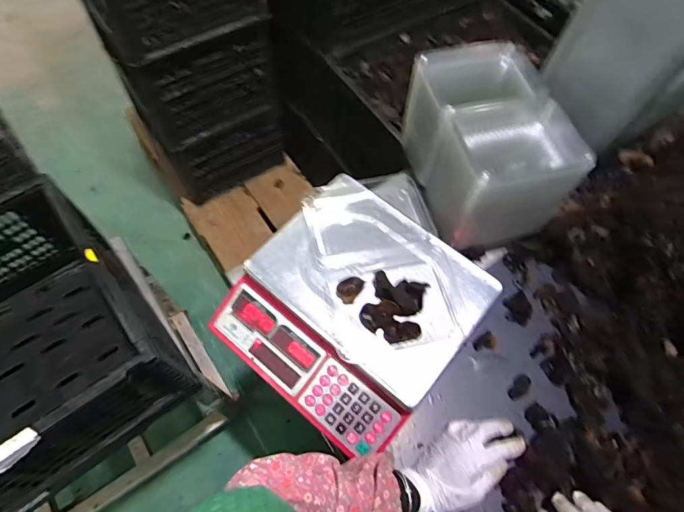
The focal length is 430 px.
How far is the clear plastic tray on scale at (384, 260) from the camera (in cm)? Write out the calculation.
Edge pixels: (350, 177), (350, 360)
Actual size ≈ 25.7 cm
Size in pixels = 360 - 177 = 183 px
Distance = focal length · actual size / size in pixels = 430 · 25.7 / 183 = 60.4 cm
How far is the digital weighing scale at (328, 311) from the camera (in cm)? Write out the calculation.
Edge pixels: (418, 188), (250, 369)
Actual size ≈ 35.0 cm
Size in pixels = √((418 - 250)² + (369 - 188)²) = 247 px
Distance = focal length · actual size / size in pixels = 430 · 35.0 / 247 = 60.9 cm
